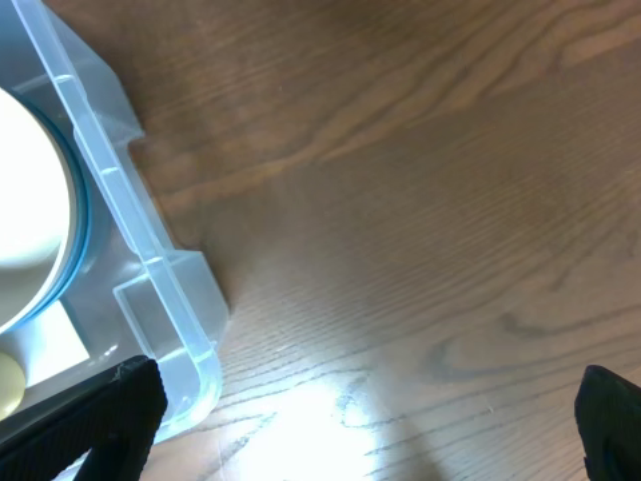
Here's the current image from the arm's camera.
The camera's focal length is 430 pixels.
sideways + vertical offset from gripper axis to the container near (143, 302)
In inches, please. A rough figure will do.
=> 7in to the left / 5in down
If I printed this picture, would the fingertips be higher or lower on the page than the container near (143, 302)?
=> lower
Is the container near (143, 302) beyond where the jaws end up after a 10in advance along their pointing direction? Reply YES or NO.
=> NO
